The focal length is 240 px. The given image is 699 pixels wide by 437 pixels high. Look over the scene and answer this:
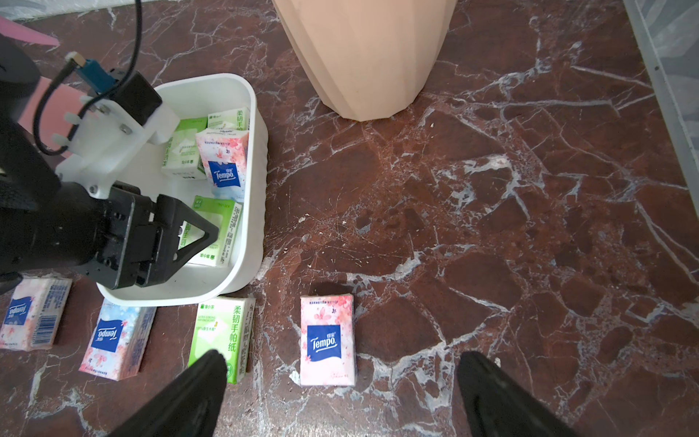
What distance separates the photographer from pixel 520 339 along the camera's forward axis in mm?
237

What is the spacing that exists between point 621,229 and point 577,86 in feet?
0.55

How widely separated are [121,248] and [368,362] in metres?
0.23

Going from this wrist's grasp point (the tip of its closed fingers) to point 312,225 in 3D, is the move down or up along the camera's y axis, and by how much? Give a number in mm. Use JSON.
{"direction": "up", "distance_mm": 43}

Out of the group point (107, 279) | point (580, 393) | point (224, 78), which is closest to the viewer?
point (107, 279)

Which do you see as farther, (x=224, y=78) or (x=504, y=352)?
(x=224, y=78)

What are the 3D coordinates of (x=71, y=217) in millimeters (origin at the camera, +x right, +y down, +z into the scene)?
(-179, -1, 162)

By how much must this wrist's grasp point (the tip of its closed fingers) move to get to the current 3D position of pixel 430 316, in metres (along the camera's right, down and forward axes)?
(0.092, 0.043, 0.158)

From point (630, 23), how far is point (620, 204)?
0.765 feet

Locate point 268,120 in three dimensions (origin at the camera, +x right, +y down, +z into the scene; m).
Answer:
(-0.102, -0.130, 0.348)

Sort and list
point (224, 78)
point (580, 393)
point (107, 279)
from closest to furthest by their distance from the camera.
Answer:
point (107, 279) → point (580, 393) → point (224, 78)

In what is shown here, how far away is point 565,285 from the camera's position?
24.4cm

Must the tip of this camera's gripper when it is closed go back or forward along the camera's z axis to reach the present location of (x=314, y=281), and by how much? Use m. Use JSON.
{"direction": "forward", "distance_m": 0.184}

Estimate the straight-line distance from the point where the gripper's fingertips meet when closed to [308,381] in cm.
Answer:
16.2

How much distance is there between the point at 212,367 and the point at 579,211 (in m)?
0.35

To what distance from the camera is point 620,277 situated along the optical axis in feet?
0.78

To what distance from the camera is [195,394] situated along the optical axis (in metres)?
0.08

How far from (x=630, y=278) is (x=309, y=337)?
315mm

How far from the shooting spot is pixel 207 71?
0.39 meters

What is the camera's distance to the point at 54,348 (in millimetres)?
301

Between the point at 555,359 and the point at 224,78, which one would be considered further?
the point at 224,78

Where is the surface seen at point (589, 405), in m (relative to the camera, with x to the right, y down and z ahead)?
(0.220, 0.153, 0.217)

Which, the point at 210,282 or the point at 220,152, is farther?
the point at 210,282

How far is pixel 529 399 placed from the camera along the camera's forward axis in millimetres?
68

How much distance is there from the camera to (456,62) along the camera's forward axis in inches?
12.95

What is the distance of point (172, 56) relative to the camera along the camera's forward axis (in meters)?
0.41

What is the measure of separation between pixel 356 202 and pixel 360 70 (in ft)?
0.43
